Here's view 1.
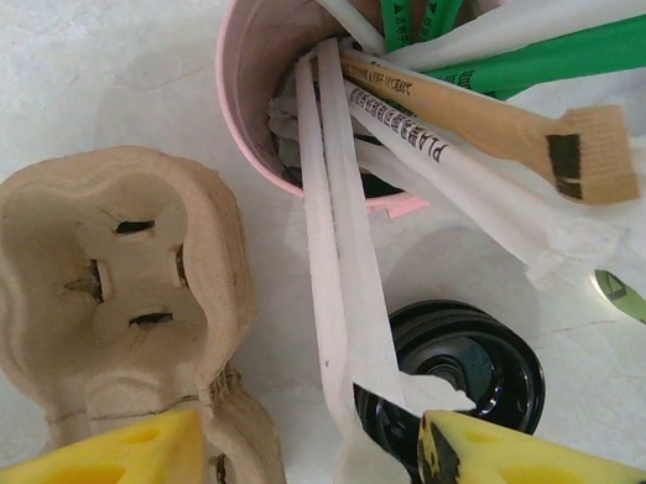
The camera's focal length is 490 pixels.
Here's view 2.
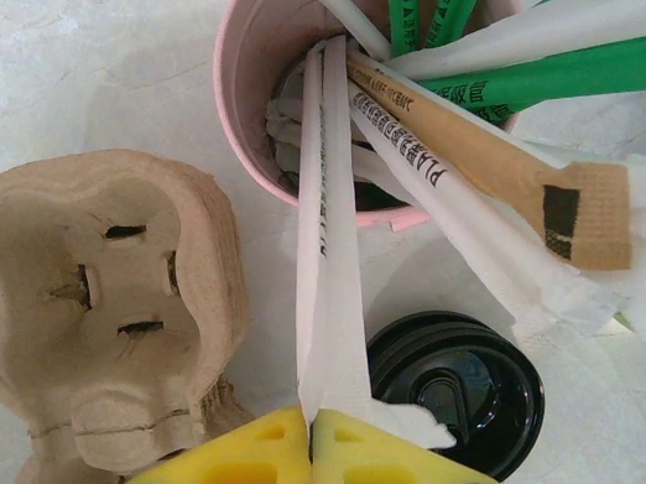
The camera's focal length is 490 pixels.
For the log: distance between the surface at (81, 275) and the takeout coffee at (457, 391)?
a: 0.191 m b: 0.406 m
a
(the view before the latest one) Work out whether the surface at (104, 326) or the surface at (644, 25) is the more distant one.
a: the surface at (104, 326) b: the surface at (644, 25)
a
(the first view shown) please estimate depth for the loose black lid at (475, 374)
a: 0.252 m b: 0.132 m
a
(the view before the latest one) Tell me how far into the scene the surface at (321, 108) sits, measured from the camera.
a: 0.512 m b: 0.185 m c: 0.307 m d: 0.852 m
b
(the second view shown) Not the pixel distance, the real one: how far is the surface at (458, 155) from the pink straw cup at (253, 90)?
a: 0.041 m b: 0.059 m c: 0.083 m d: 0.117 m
d
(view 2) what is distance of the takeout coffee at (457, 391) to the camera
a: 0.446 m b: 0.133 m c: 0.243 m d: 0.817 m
c
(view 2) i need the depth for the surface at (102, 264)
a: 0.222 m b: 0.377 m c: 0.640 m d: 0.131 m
a
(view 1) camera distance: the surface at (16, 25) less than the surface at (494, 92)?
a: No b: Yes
a
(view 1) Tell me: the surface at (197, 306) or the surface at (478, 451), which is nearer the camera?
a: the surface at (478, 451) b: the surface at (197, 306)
a
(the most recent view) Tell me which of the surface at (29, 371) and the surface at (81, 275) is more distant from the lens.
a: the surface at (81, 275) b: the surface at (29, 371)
a
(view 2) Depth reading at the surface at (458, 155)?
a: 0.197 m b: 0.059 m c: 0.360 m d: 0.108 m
d
